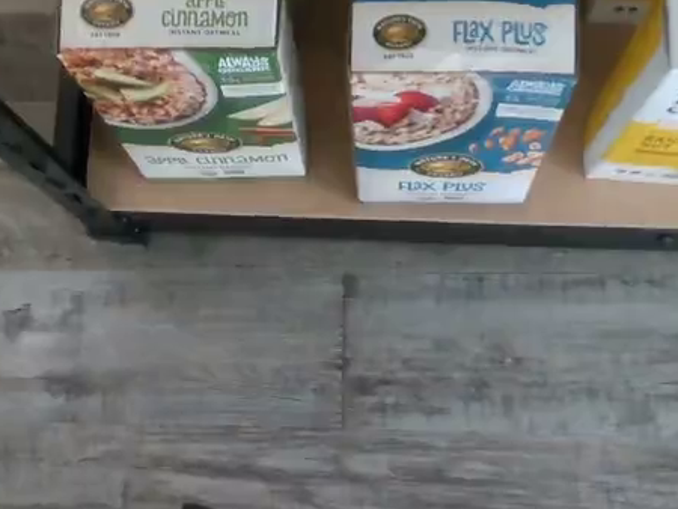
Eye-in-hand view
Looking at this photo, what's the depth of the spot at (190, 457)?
Around 74.3 cm.
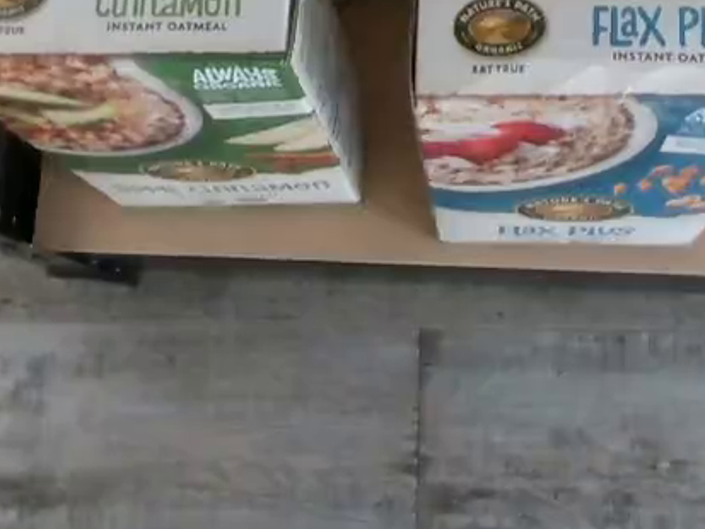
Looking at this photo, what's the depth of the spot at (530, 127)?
Around 34.5 cm.
